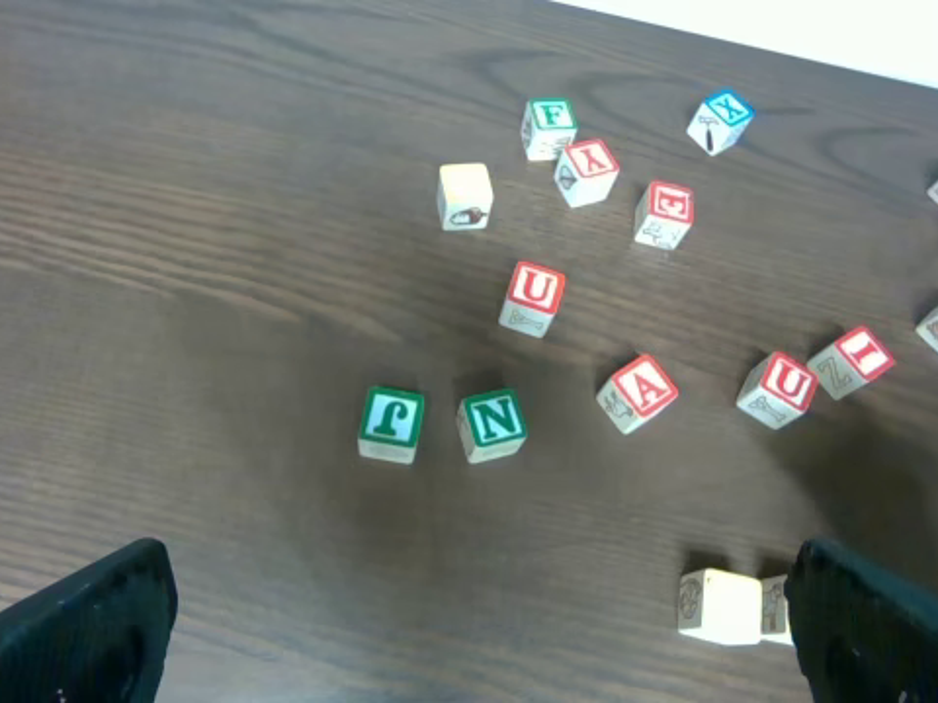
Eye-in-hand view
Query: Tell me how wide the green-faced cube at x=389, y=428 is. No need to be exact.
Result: 3 centimetres
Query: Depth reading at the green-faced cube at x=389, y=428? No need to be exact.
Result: 33 centimetres
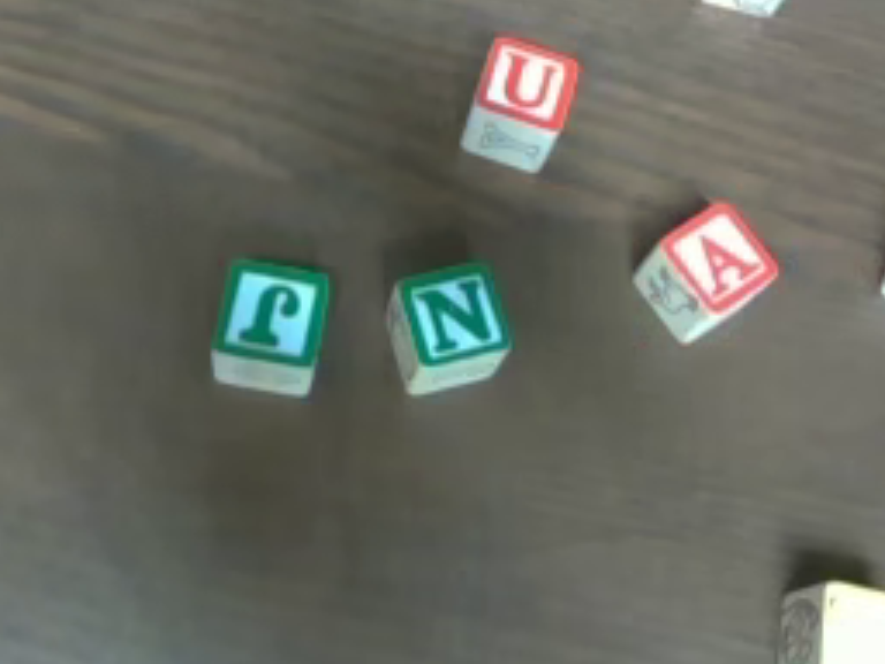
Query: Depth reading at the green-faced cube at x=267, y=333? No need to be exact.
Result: 33 centimetres
